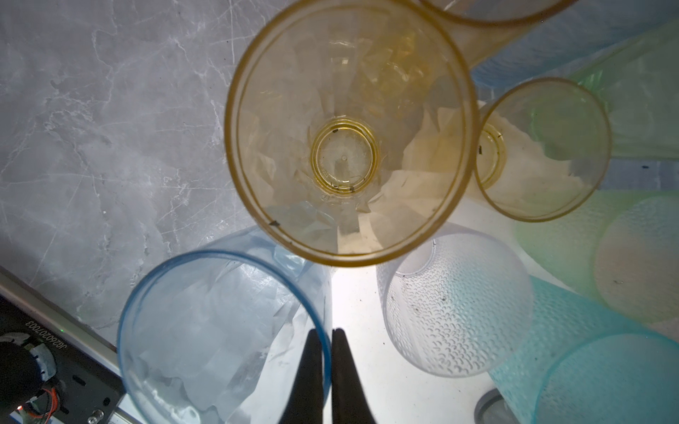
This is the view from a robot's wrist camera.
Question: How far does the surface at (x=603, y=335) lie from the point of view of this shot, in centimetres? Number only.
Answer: 10.6

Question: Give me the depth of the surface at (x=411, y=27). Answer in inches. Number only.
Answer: 3.0

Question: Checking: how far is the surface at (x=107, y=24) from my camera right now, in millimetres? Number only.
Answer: 210

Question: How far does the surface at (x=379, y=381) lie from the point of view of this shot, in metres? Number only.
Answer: 0.240

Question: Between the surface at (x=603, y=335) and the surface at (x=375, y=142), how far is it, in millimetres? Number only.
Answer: 166

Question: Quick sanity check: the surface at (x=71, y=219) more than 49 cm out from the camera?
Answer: no

